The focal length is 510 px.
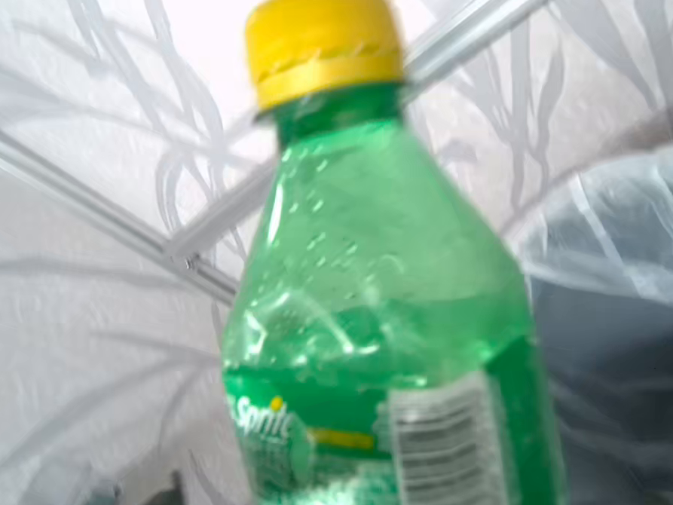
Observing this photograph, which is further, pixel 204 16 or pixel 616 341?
pixel 204 16

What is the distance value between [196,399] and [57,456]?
0.187 metres

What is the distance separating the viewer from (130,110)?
0.658 m

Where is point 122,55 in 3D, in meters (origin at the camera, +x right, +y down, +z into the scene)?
(-0.231, -0.206, 0.597)

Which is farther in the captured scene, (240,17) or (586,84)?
(240,17)

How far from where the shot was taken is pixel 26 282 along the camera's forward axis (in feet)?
2.558

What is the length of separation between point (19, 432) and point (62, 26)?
475 mm

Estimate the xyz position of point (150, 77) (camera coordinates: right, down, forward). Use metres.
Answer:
(-0.206, -0.188, 0.609)

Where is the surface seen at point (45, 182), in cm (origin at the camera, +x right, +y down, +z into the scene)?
(-40.6, -9.6, 79.5)

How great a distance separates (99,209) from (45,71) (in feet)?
0.728

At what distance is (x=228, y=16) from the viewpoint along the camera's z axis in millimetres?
517

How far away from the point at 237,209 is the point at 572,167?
0.442 meters

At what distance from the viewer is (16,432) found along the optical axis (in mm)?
727

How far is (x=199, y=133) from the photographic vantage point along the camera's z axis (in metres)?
0.652

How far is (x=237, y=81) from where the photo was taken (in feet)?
1.886

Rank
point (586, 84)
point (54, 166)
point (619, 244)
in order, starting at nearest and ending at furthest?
point (619, 244), point (586, 84), point (54, 166)

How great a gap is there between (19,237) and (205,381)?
1.074 feet

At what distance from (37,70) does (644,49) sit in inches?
26.30

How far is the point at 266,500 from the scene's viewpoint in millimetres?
99

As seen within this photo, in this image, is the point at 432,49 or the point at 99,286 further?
the point at 99,286

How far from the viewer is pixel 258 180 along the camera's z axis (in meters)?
0.672

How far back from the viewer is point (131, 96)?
0.639 meters

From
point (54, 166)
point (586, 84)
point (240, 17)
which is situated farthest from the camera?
point (54, 166)
